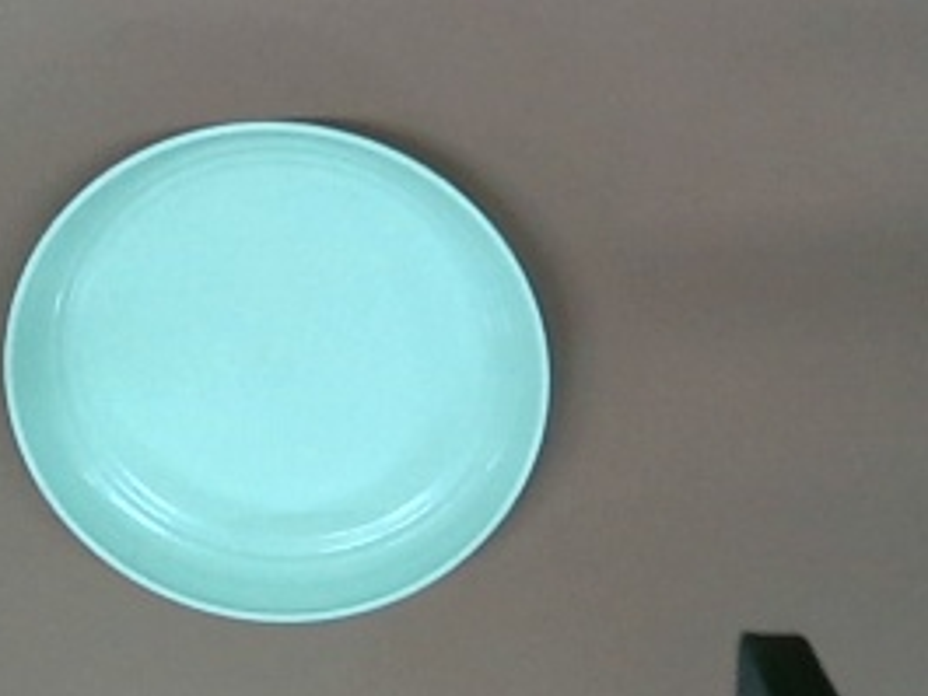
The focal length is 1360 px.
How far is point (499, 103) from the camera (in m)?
0.487
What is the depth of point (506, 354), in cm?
50.0
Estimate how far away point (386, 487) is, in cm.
52.5
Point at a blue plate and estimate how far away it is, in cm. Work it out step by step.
Location: (278, 341)
Edge pixels: (5, 372), (548, 372)
Apparent span = 548 − 5 = 543 px
Actual span ≈ 19.8 cm
Distance from the camera = focal length × actual span / apparent span = 1360 × 19.8 / 543 = 49.6 cm
